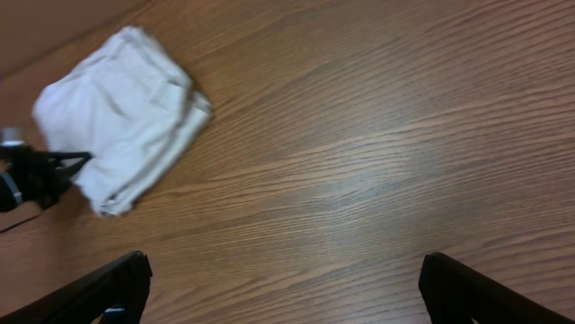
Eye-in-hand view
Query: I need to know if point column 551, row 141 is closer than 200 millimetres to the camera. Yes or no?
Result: No
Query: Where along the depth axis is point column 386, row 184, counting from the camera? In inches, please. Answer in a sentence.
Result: Seen from the camera, point column 386, row 184 lies at a depth of 15.2 inches.
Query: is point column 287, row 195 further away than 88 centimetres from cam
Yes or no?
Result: No
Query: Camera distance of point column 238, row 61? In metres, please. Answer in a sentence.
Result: Point column 238, row 61 has a depth from the camera of 0.482 metres.
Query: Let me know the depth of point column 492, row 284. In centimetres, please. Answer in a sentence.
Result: Seen from the camera, point column 492, row 284 lies at a depth of 6.9 centimetres.
